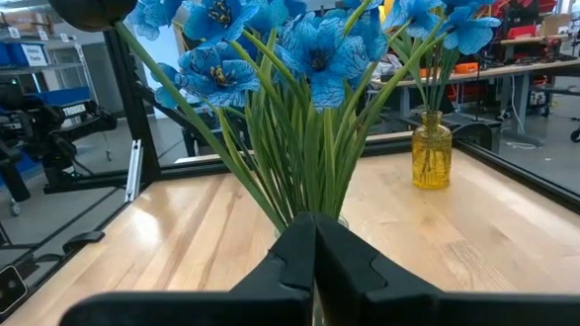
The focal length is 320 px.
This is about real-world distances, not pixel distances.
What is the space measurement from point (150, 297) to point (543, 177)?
0.635m

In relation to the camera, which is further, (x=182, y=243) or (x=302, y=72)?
(x=182, y=243)

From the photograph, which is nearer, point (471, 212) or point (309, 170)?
point (309, 170)

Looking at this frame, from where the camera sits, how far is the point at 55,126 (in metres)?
0.746

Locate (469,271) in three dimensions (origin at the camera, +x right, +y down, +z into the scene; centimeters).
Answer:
(19.9, 12.0, 35.3)

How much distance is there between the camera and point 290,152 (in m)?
0.148

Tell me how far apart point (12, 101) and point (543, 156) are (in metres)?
3.593

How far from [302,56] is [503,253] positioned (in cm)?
37.8

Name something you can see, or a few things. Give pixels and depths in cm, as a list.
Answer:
- blue blooms (301,40): 12.9 cm

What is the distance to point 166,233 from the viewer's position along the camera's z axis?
0.516 m

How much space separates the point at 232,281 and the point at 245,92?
30.3 cm

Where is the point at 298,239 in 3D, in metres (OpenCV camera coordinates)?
(0.002, 0.020, 0.082)

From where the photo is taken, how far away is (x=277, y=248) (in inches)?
3.00

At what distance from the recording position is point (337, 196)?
0.153 m

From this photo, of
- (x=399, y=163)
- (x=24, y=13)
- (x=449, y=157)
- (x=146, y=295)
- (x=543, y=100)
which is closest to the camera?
(x=146, y=295)

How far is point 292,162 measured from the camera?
0.149m

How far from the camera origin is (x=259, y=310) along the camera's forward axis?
34mm

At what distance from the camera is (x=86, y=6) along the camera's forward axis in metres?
0.135
